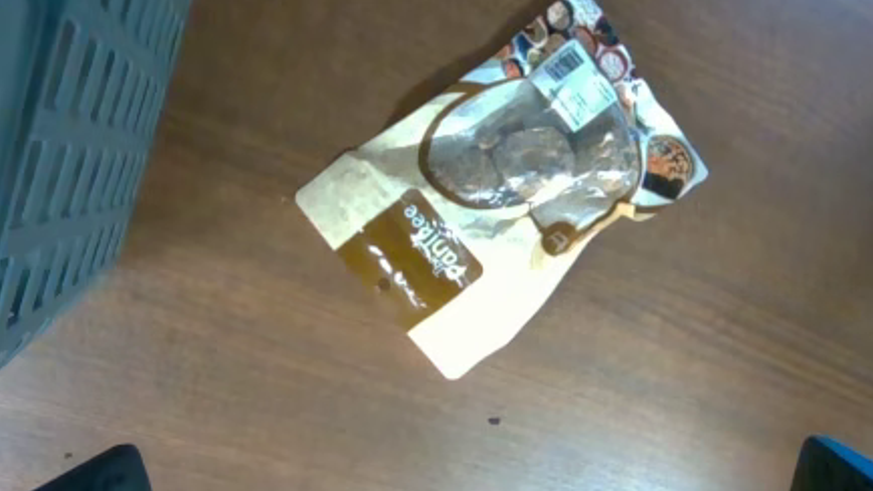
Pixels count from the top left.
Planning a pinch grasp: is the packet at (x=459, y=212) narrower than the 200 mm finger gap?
Yep

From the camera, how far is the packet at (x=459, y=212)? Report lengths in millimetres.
About 408 mm from the camera.

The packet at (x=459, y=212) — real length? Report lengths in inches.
Best guess, 8.7 in.

